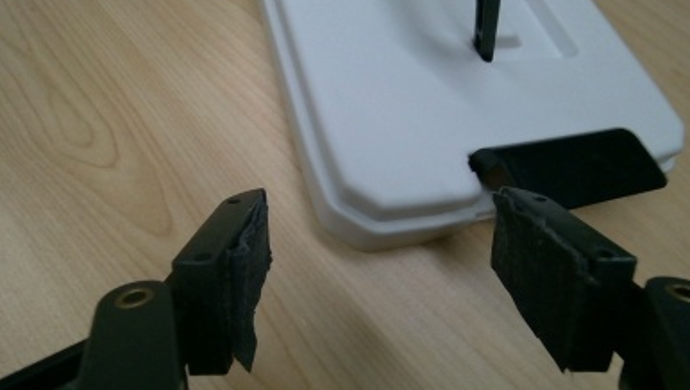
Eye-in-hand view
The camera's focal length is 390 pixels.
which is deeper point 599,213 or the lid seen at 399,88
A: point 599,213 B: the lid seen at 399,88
A

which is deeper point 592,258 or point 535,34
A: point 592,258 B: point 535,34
B

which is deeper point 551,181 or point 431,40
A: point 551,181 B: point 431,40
B

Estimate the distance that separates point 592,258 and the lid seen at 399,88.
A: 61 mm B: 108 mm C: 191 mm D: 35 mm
B

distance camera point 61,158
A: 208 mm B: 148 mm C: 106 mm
B

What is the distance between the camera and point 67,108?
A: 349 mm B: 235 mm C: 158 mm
C

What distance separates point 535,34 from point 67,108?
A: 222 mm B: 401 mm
A

